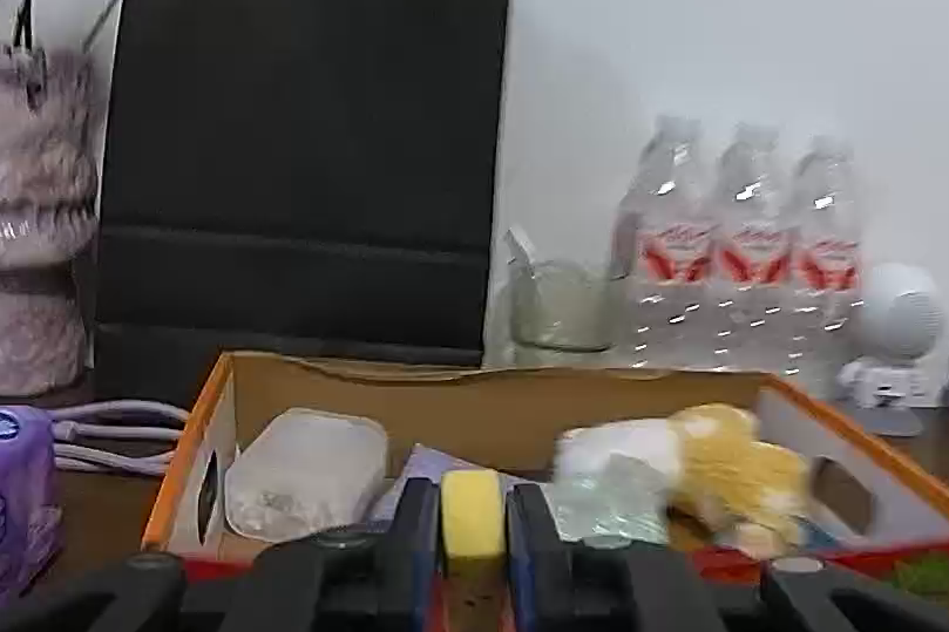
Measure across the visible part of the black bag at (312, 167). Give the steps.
True size: about 24.7 cm
Edge pixels: (104, 153), (496, 181)
Size in pixels = sqrt((496 - 104)^2 + (181 - 153)^2) = 393 px
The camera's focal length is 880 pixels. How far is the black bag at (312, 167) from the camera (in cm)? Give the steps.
Depth = focal length * true size / size in pixels = 880 * 24.7 / 393 = 55.3 cm
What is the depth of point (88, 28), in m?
0.60
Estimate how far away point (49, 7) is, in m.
0.60
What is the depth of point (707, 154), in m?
0.66
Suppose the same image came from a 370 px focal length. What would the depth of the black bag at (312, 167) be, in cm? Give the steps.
Depth = focal length * true size / size in pixels = 370 * 24.7 / 393 = 23.3 cm
